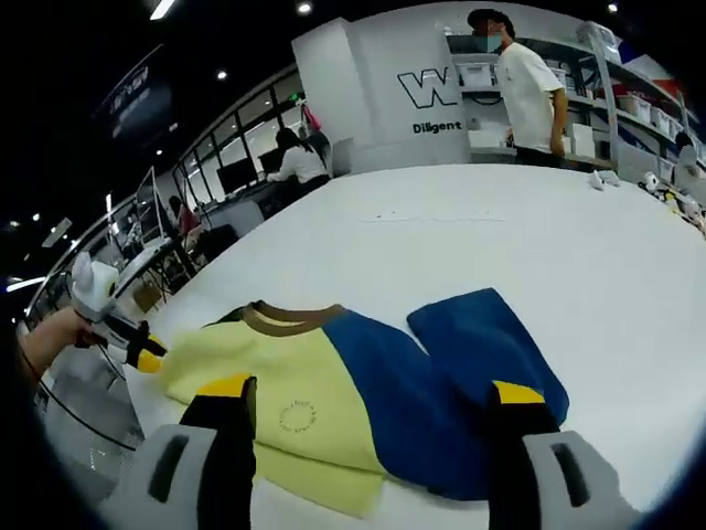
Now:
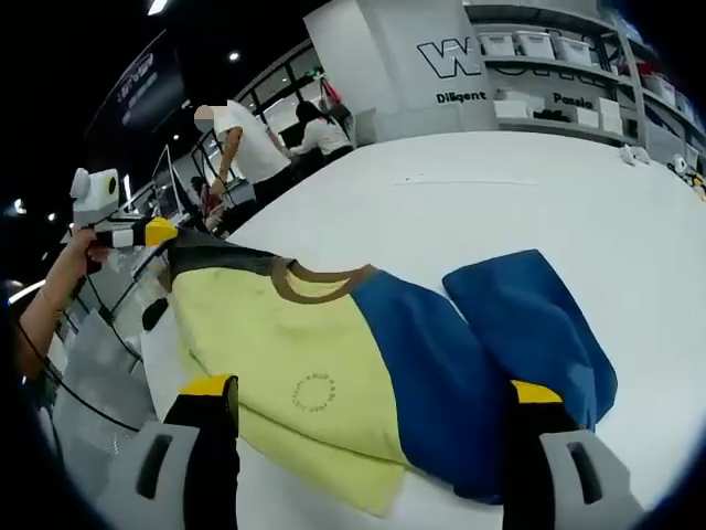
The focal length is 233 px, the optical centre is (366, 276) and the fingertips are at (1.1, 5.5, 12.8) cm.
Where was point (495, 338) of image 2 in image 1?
[454, 367]
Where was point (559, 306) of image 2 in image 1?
[512, 338]
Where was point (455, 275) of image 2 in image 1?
[417, 313]
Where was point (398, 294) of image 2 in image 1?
[366, 330]
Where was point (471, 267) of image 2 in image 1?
[432, 306]
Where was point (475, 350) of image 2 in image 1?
[438, 378]
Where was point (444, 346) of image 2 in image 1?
[410, 374]
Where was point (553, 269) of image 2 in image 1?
[507, 306]
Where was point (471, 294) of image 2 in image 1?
[432, 330]
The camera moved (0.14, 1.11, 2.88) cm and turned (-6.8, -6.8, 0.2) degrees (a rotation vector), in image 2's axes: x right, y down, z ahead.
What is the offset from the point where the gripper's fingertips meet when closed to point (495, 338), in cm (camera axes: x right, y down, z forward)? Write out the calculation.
In image 1: (454, 367)
Lens distortion: too large to triangulate
Estimated depth ≈ 14.1 cm
Right of the camera ≈ 9.0 cm
Down from the camera ≈ 4.3 cm
Offset = (right, down, depth) - fingertips = (9.0, 4.3, 14.1) - (1.1, 5.5, 12.8) = (7.9, -1.2, 1.3) cm
Is that point where the fingertips would close? no
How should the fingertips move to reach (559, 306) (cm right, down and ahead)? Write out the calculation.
In image 1: (512, 338)
Lens distortion: too large to triangulate
Estimated depth ≈ 13.5 cm
Right of the camera ≈ 15.1 cm
Down from the camera ≈ 2.4 cm
Offset = (right, down, depth) - fingertips = (15.1, 2.4, 13.5) - (1.1, 5.5, 12.8) = (14.0, -3.1, 0.7) cm
Is that point where the fingertips would close? no
